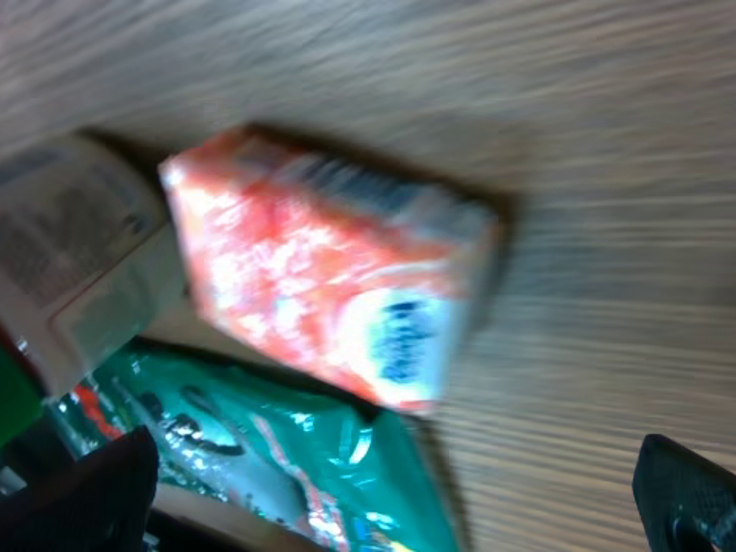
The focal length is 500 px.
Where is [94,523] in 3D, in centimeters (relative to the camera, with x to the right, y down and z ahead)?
(-4.2, 3.8, 7.9)

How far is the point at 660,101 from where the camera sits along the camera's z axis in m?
0.08

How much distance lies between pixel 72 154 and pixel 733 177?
0.17 metres

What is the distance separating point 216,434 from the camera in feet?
0.75

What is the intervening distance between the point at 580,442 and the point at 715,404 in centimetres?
4.0

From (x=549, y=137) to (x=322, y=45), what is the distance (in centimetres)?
5.2

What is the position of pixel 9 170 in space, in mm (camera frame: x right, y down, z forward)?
(-98, -29, 141)

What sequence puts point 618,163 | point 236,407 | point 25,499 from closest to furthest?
point 25,499
point 618,163
point 236,407

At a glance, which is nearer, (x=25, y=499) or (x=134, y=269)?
(x=25, y=499)

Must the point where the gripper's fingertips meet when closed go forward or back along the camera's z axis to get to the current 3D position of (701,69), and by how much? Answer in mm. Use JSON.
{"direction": "back", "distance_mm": 18}

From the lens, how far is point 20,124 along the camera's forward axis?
18.2 cm

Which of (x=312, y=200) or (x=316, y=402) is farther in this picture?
(x=316, y=402)

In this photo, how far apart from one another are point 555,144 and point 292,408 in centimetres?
13.1

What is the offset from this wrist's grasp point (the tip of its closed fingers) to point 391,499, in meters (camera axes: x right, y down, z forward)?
(0.004, 0.047, 0.086)

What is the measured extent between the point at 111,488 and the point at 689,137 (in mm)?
113

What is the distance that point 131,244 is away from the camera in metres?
0.15

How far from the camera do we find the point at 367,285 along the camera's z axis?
103 millimetres

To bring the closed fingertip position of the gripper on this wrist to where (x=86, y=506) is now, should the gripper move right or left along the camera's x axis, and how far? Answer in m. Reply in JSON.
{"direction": "left", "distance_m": 0.047}

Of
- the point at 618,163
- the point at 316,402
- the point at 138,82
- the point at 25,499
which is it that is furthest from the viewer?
the point at 316,402

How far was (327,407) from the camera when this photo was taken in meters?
0.17

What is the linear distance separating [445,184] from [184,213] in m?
0.06

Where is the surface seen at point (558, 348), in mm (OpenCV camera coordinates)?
(49, 19, 125)

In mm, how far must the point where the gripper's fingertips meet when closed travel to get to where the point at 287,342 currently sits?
48

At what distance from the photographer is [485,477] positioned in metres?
0.17

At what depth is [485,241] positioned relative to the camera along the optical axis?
10.4 cm

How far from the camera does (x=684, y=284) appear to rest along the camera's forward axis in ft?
0.32

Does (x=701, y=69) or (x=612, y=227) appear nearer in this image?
(x=701, y=69)
